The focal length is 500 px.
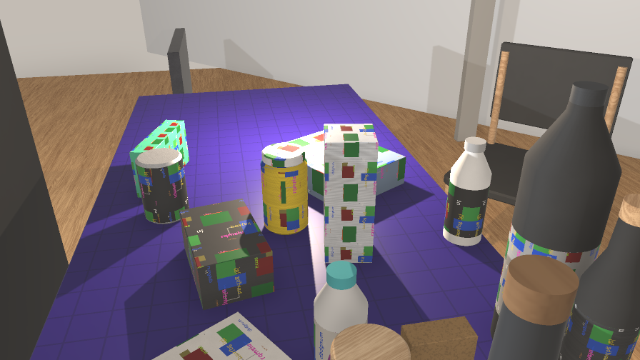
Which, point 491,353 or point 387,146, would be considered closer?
point 491,353

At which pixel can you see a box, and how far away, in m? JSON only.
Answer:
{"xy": [349, 191], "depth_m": 0.685}

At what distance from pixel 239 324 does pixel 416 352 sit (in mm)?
222

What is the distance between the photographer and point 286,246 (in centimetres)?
77.8

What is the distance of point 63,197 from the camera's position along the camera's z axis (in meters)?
2.554

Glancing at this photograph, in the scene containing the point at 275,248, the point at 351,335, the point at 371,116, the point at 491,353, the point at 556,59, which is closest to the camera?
the point at 491,353

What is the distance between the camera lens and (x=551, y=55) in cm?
173.7

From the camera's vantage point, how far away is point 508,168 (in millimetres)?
1780

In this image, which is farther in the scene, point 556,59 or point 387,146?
point 556,59

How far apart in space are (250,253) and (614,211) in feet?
7.637

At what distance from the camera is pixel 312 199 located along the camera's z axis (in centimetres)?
91.2

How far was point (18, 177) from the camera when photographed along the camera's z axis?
53.19 inches

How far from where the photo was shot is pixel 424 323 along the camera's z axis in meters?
0.525

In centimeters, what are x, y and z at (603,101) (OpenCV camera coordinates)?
(25.9, -7.1, 45.8)

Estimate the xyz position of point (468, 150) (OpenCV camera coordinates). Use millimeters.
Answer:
(216, -43, 727)

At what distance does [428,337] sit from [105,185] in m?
0.710

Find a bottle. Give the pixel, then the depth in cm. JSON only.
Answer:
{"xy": [337, 306], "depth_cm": 49.1}

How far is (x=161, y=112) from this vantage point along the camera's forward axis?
1344 mm

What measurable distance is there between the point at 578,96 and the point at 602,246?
198.1 centimetres
